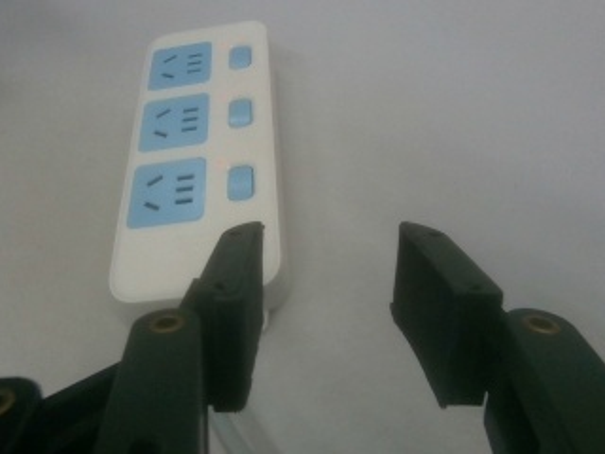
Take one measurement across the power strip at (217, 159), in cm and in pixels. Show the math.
Physical size ≈ 7.0 cm
Edge pixels: (127, 167), (276, 155)
Size in the image = √((276 − 127)² + (167 − 155)²) = 149 px
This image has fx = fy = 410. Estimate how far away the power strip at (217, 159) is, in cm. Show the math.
Distance from the camera = focal length × physical size / size in the image = 410 × 7.0 / 149 = 19.3 cm
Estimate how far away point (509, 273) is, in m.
0.18
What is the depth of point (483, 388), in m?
0.07
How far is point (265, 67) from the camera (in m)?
0.21
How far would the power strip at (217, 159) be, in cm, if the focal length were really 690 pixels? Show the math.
Distance from the camera = focal length × physical size / size in the image = 690 × 7.0 / 149 = 32.4 cm
